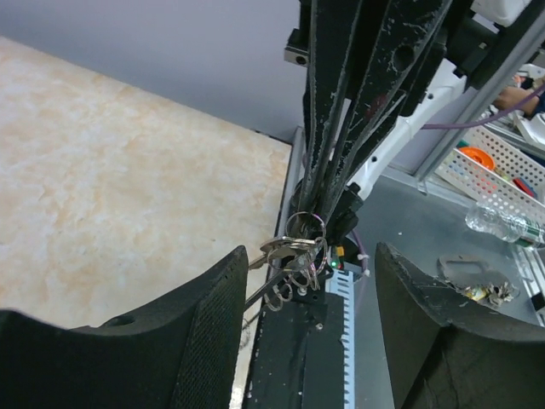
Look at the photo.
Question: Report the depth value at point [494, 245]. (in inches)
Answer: 28.6 inches from the camera.

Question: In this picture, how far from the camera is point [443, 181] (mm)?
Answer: Roughly 833 millimeters.

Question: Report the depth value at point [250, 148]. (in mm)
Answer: Somewhere near 694 millimeters.

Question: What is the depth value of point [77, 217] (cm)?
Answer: It's 49.0 centimeters away.

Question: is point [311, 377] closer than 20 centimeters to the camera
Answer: Nope.

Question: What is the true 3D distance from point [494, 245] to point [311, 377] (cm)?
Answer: roughly 52.7 centimeters

